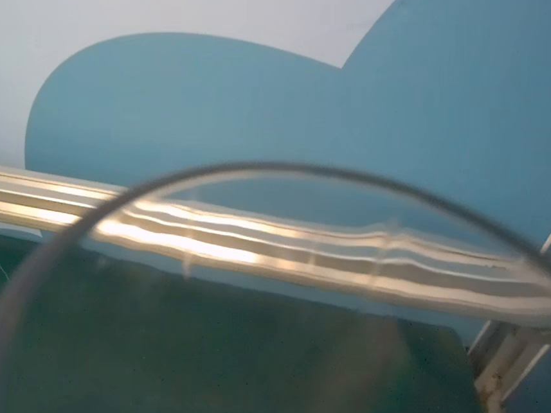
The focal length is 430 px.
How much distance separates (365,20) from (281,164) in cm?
9.6

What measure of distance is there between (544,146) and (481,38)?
0.249 ft

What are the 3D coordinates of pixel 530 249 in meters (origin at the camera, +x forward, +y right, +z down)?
(0.330, 0.163, 0.029)

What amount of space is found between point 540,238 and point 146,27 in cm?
29.1

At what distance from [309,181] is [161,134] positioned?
11.1 cm

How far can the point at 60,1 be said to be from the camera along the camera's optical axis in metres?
0.269

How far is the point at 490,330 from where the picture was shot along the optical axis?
1.235 feet

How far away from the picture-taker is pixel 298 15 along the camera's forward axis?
0.265 metres

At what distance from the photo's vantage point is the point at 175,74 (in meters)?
0.287

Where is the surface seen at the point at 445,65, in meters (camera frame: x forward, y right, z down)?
(0.275, 0.090, -0.072)

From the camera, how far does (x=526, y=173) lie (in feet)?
1.006

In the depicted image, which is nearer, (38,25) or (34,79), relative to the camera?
(38,25)

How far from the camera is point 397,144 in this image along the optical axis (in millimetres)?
301

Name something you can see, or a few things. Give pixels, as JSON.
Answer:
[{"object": "upright wine glass", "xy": [299, 389]}]

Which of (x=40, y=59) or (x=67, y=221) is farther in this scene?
(x=67, y=221)

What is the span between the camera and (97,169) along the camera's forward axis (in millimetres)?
334

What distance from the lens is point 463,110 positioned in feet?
0.943

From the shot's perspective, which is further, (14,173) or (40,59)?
(14,173)
